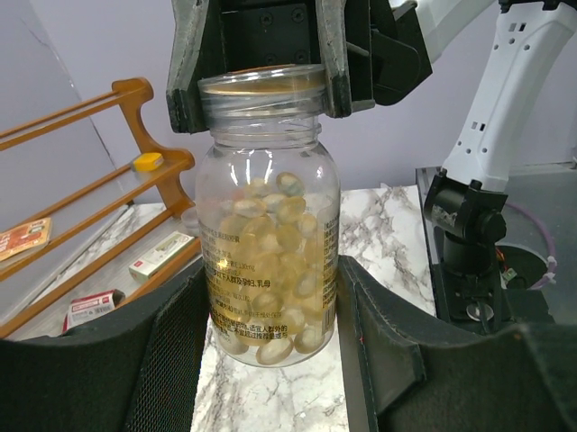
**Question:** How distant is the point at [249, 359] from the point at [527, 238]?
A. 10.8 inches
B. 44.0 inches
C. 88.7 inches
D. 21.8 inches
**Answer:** D. 21.8 inches

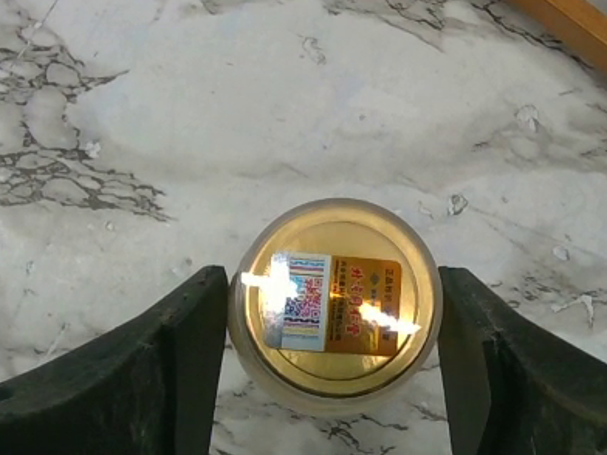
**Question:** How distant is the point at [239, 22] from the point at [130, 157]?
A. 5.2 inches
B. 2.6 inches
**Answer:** B. 2.6 inches

